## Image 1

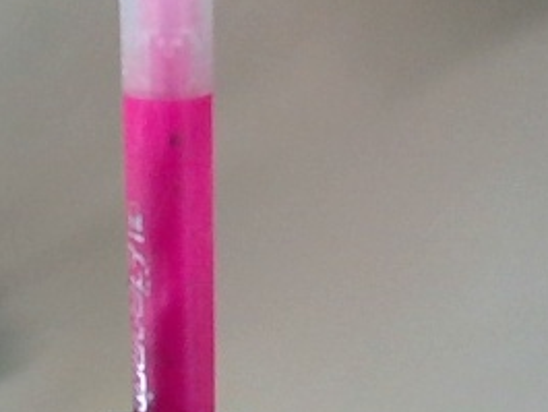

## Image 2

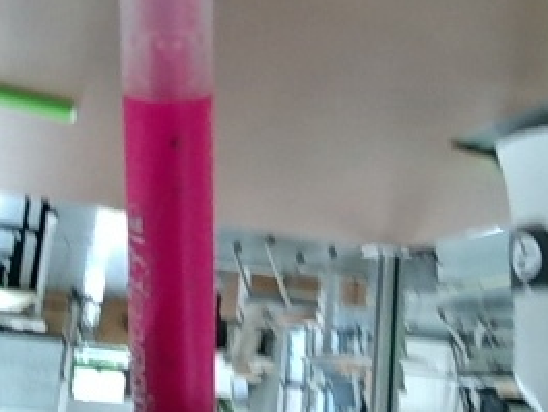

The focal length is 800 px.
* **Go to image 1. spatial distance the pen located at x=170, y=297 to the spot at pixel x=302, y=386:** 0.322 m
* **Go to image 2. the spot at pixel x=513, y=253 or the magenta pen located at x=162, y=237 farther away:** the spot at pixel x=513, y=253
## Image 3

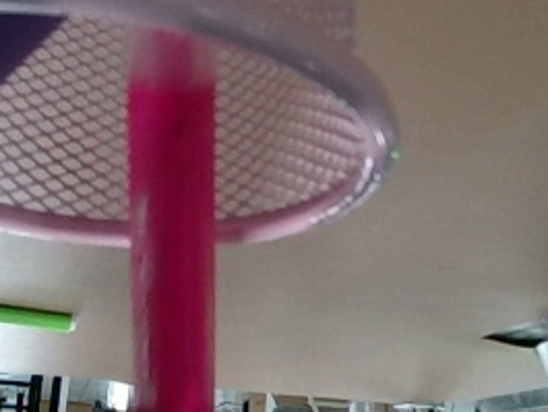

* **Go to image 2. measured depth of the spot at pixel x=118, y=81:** 0.712 m
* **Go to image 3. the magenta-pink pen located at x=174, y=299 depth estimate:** 0.127 m
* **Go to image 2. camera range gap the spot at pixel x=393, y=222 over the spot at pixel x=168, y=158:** 1.062 m
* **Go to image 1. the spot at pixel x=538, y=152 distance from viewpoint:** 0.310 m
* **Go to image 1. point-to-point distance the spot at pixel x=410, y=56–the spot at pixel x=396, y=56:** 0.005 m
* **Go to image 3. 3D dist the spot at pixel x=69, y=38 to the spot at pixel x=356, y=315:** 0.576 m
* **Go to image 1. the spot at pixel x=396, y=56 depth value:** 0.284 m
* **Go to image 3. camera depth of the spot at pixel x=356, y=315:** 0.688 m
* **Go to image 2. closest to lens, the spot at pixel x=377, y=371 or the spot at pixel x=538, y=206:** the spot at pixel x=538, y=206
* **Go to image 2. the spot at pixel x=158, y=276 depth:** 0.138 m
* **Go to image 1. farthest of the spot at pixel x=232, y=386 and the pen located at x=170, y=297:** the spot at pixel x=232, y=386
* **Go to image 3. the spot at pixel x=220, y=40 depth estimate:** 0.085 m
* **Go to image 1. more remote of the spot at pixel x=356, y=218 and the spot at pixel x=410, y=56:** the spot at pixel x=356, y=218
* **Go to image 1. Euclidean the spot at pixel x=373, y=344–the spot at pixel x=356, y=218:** 0.093 m
